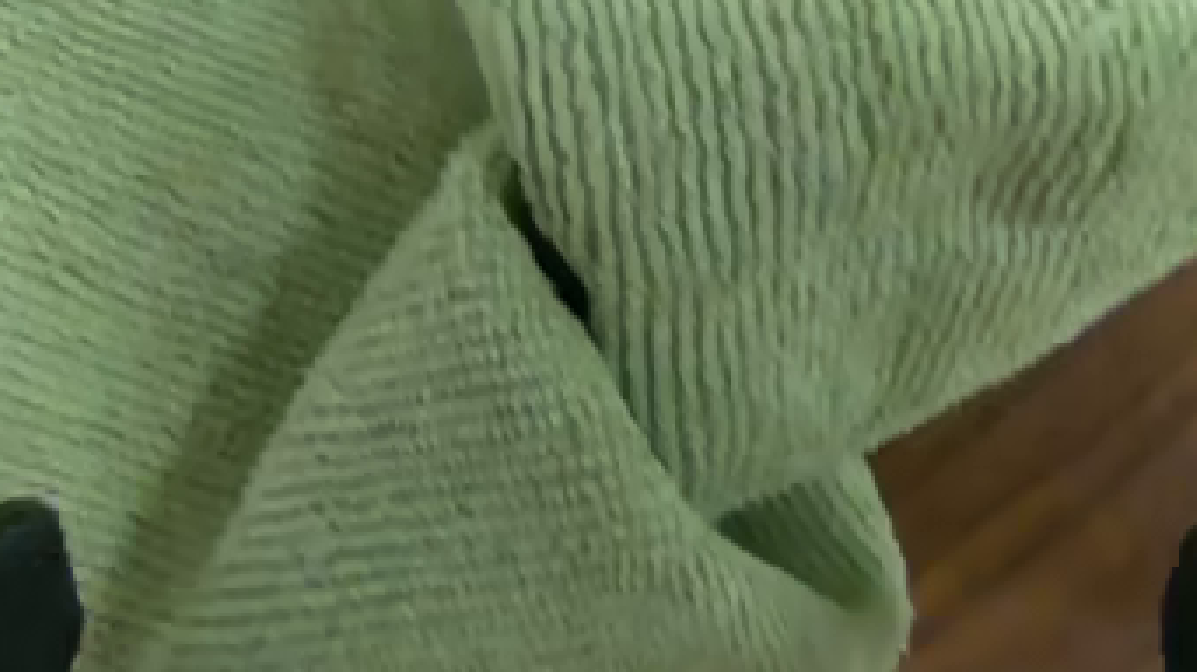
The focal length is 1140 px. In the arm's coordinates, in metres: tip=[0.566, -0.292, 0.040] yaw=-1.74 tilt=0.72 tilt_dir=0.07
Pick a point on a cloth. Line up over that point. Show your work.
Cloth: at (547, 190)
Spot straight below the gripper: (606, 601)
Error right in the picture ≈ -0.003 m
Error up in the picture ≈ 0.033 m
Picture right, in the arm's axes = (cos(yaw), sin(yaw)) = (cos(-1.74), sin(-1.74)) = (-0.168, -0.986)
Picture up, in the arm's axes = (-sin(yaw), cos(yaw)) = (0.986, -0.168)
Move = error right · picture right + error up · picture up = -0.003 · (-0.168, -0.986) + 0.033 · (0.986, -0.168) = (0.033, -0.003) m
Goal = tip + move = (0.566, -0.292) + (0.033, -0.003) = (0.599, -0.295) m
Length of the move = √(0.033² + (-0.003)²) = 0.033 m
Lined up before the move (within 0.02 m)? 0.033 ≥ 0.02, so no
